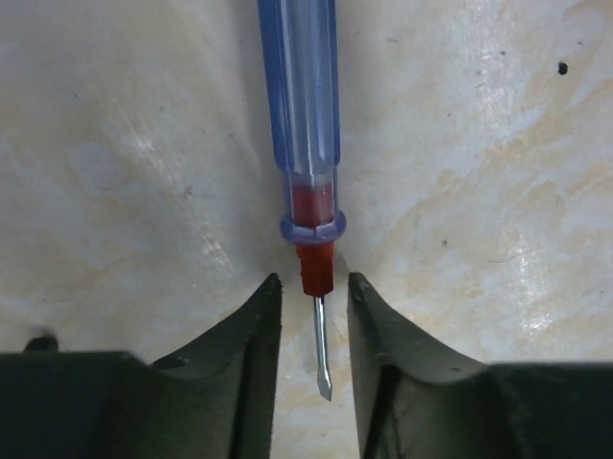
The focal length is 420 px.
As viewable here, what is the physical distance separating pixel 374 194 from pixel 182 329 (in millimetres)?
90

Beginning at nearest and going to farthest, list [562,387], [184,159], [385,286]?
1. [562,387]
2. [184,159]
3. [385,286]

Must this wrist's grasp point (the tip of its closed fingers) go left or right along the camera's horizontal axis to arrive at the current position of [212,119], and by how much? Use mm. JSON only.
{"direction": "left", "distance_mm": 31}

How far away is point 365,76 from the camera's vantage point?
0.392 ft

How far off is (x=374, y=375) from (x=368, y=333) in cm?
1.9

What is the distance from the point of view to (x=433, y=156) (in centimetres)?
13.3

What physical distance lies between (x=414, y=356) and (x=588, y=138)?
108 mm

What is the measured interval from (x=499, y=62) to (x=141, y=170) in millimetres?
113

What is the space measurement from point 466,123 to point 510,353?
11.2 centimetres

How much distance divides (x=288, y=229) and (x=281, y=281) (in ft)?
0.07

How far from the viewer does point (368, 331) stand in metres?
0.09

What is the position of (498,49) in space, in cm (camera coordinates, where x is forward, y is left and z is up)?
(11.8, -5.6, 5.2)

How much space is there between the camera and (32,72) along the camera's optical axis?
0.370 feet

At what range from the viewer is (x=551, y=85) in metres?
0.12

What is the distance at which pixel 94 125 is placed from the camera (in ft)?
0.40

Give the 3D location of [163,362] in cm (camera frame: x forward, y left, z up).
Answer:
(7.3, 2.5, -2.3)

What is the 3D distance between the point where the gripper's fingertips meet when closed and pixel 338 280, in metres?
0.01

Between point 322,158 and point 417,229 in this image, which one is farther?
point 417,229

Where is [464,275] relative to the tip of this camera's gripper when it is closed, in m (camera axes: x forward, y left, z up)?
(0.009, -0.058, 0.001)

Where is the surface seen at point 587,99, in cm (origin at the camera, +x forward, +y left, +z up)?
(12.7, -8.9, 4.1)

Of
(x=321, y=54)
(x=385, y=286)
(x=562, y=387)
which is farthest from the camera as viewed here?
(x=385, y=286)

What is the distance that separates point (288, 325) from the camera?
16.4 cm

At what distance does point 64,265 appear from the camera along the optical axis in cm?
14.3

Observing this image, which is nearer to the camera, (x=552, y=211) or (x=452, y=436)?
(x=452, y=436)

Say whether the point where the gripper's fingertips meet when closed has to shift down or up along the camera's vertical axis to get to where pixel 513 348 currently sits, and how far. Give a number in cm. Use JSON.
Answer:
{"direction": "down", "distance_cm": 3.4}

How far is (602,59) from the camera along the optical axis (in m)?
0.12

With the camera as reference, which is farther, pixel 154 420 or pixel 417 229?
pixel 417 229
